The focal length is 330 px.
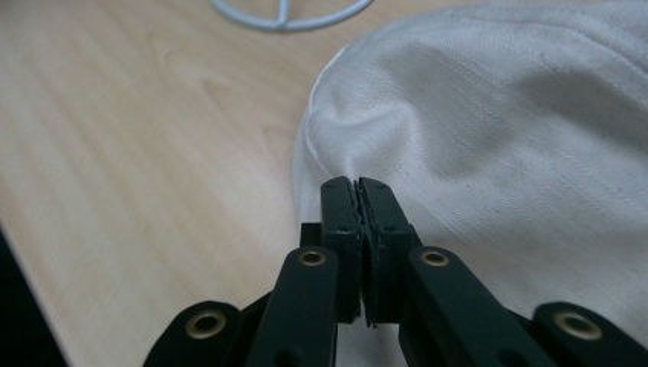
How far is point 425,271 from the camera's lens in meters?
0.067

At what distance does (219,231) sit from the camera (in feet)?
0.513

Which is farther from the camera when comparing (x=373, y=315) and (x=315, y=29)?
(x=315, y=29)

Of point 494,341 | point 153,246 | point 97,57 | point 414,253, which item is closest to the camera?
point 494,341

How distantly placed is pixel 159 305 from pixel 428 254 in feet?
0.397

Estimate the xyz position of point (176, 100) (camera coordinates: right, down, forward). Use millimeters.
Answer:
(-88, -51, 199)

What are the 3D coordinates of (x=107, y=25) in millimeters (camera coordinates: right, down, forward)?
(-156, -116, 239)

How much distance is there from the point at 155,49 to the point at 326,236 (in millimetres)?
209

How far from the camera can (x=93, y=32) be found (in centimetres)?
23.6

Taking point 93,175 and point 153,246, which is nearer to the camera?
point 153,246

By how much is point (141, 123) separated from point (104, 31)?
0.100m

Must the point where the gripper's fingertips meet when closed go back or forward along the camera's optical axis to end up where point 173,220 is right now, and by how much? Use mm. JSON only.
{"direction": "forward", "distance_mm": 48}

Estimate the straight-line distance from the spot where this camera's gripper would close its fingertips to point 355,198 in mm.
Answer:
8

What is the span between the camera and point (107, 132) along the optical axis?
0.622ft

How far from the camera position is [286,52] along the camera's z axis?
214 mm

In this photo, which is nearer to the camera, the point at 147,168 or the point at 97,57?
the point at 147,168

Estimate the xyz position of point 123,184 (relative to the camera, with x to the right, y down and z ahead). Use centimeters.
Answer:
(-10.4, 0.0, 17.2)

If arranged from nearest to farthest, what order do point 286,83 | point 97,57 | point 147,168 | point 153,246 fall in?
point 153,246 → point 147,168 → point 286,83 → point 97,57

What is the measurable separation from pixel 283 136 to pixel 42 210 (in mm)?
128

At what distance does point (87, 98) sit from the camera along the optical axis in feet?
0.670

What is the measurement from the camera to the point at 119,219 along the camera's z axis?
0.162 meters

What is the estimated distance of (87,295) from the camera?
0.145 meters

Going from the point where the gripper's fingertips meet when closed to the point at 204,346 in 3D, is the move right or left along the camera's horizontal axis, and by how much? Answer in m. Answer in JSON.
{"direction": "left", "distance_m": 0.028}

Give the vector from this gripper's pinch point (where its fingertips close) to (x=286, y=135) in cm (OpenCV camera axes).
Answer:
(-2.9, -3.5, 6.9)

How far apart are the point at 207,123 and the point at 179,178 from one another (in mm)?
37

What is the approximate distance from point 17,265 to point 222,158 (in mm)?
108

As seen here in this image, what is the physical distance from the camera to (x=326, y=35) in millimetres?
219
